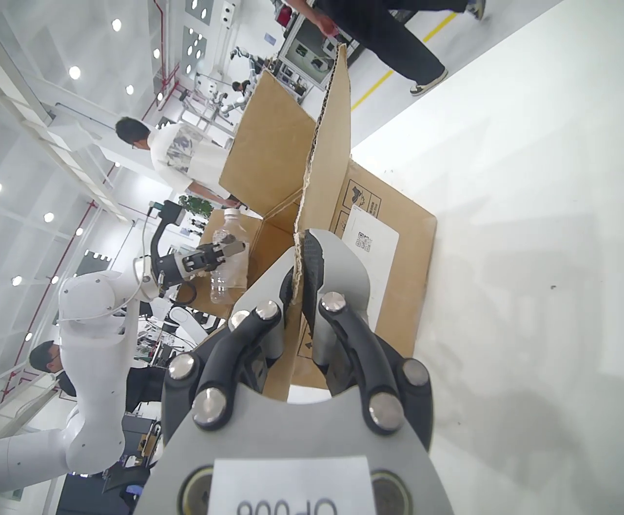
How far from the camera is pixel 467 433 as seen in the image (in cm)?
19.5

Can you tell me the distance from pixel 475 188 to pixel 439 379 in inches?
9.03

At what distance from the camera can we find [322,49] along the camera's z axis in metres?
3.05

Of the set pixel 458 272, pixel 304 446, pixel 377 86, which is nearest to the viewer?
pixel 304 446

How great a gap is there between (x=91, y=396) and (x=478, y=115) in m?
0.77

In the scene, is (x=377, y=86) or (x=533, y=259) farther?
(x=377, y=86)

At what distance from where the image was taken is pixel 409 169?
0.40 m

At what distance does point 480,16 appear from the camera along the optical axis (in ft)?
3.98

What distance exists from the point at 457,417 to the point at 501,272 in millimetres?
147

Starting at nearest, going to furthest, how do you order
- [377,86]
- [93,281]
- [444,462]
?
[444,462] < [93,281] < [377,86]

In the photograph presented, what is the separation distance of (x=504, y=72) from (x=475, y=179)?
17.1 centimetres

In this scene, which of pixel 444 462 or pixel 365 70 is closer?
pixel 444 462

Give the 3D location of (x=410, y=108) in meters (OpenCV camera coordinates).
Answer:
(0.221, -0.287, 0.462)

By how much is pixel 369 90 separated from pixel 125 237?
8.13 m

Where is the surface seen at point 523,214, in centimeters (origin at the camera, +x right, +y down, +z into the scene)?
(22.5, -3.4, 22.3)

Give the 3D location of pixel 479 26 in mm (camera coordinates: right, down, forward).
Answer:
(1054, -1320, 1225)

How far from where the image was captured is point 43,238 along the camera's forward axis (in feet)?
17.34

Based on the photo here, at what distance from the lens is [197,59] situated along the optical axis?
609.1 cm

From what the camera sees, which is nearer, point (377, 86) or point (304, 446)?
point (304, 446)

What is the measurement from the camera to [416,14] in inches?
77.73

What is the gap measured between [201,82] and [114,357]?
286.79 inches

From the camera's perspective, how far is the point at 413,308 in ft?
0.90

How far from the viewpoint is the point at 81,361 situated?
1.216 ft
